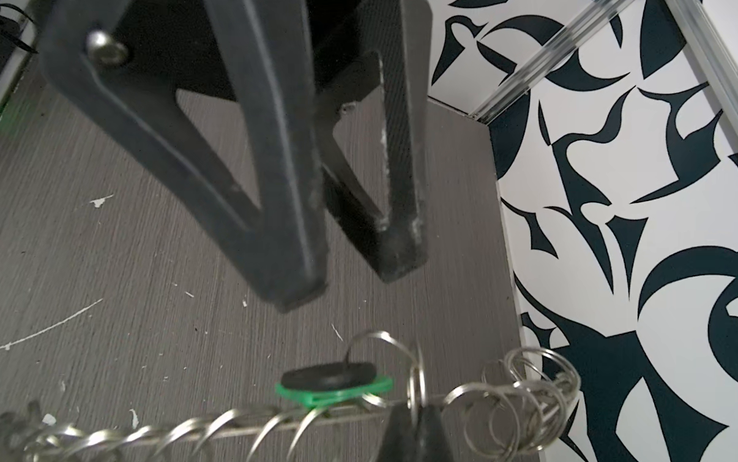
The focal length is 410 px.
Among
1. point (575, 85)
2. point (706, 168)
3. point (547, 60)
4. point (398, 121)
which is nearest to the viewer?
point (398, 121)

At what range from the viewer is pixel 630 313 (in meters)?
0.56

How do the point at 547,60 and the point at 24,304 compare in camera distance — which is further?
the point at 547,60

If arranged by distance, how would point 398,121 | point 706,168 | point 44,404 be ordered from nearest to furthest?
point 398,121 → point 44,404 → point 706,168

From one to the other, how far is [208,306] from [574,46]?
2.377ft

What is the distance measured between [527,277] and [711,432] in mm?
330

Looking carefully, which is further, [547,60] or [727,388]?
[547,60]

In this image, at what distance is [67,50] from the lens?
0.328ft

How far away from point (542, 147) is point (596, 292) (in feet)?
0.92

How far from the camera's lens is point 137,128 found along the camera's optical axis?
0.325 feet

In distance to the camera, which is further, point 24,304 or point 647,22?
point 647,22

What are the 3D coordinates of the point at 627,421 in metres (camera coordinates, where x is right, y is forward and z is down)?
(0.357, 0.549, 0.243)

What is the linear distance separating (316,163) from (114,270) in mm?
443

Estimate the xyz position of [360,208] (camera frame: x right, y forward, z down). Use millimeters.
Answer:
(-2, 126, -7)

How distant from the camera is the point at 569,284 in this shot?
65.7cm

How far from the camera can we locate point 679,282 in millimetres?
510

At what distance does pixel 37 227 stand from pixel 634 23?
837 mm

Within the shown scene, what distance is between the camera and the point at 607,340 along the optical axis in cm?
58.8

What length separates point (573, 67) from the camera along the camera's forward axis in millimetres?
709

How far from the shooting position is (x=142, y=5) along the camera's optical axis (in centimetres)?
8.9

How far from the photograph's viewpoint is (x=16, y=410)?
38.8 cm

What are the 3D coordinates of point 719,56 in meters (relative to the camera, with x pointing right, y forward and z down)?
(0.457, 0.467, -0.213)

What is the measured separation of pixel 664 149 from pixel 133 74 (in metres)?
0.66
